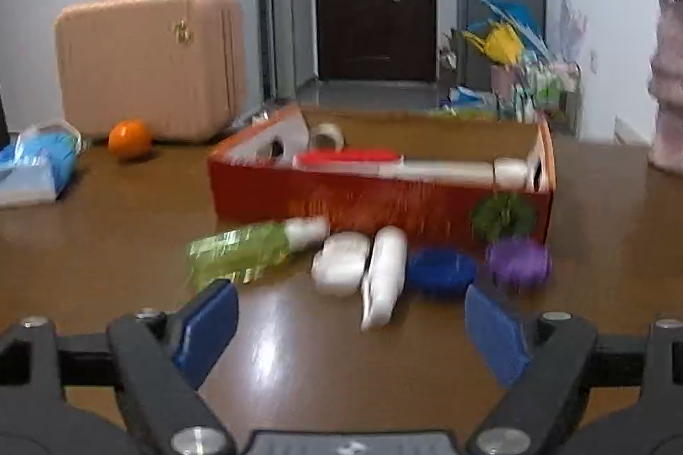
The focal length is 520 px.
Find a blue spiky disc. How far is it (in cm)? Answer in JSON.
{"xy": [442, 269], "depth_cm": 38.1}
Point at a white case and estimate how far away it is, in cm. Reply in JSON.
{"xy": [342, 262], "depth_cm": 41.8}
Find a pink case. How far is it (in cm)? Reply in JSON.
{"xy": [149, 58], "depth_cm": 72.9}
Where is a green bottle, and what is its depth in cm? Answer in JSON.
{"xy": [248, 247], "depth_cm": 42.2}
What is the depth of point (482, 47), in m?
2.831
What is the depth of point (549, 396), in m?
0.071
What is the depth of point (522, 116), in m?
2.250
